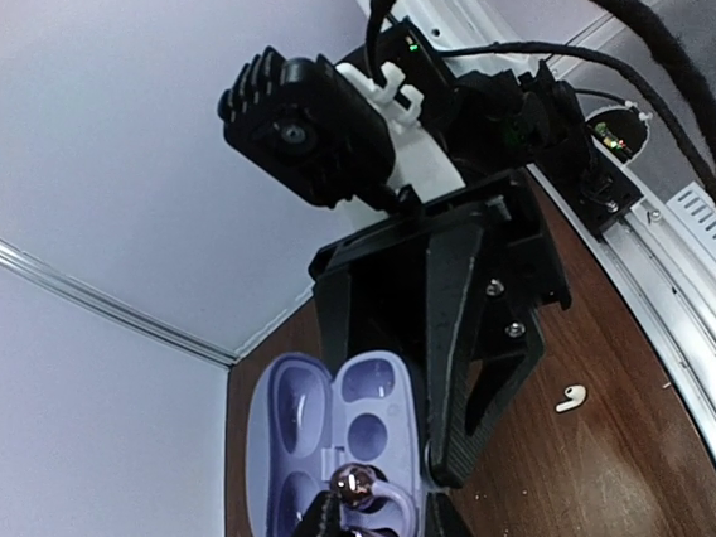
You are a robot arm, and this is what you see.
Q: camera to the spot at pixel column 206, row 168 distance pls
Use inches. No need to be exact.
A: Close to 25 inches.
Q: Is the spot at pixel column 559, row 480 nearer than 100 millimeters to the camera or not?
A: No.
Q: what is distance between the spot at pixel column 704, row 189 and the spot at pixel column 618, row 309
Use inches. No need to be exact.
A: The distance is about 6 inches.
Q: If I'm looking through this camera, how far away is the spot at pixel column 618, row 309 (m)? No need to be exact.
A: Looks like 0.33 meters.
